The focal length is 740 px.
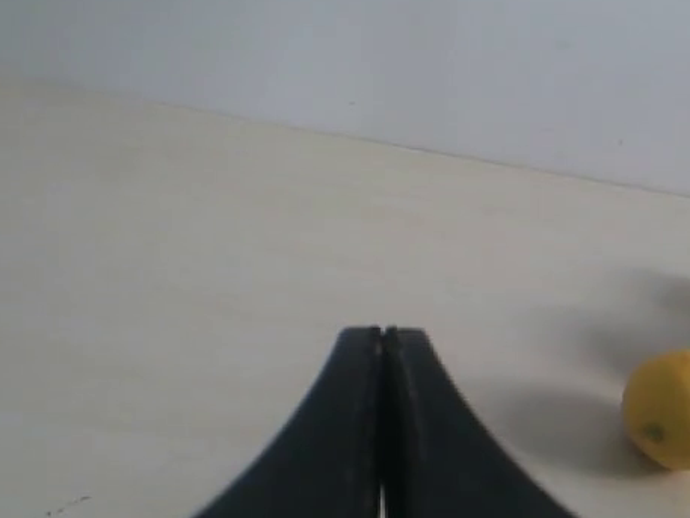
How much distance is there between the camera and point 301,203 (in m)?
0.580

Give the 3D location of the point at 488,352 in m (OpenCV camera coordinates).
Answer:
(0.088, 0.057, 0.461)

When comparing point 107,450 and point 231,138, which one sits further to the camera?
point 231,138

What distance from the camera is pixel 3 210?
1.686 ft

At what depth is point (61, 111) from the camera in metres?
0.654

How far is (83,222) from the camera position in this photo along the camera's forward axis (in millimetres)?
515

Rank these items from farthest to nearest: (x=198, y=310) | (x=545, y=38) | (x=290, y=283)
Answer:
(x=545, y=38) → (x=290, y=283) → (x=198, y=310)

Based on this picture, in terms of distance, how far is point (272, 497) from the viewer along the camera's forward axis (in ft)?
0.241

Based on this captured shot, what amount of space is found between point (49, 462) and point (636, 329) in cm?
36.5

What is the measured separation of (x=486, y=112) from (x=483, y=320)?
0.847 ft

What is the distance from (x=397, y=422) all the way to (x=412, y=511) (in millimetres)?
18

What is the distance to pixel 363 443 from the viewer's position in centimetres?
8.5

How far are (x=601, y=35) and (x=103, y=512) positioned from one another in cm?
52.6

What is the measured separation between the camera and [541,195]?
657 millimetres

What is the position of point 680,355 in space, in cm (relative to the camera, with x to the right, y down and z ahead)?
(17.7, 5.1, 39.4)

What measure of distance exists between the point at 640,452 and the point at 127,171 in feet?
1.342

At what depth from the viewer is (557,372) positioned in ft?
1.494

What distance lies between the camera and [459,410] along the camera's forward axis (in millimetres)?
92

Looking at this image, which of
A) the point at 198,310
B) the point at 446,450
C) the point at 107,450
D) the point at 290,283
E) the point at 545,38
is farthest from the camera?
the point at 545,38

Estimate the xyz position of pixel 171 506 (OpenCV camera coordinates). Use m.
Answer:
(-0.075, 0.107, 0.343)

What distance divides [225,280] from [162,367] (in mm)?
86

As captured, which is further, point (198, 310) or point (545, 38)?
point (545, 38)

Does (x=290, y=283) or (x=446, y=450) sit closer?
(x=446, y=450)
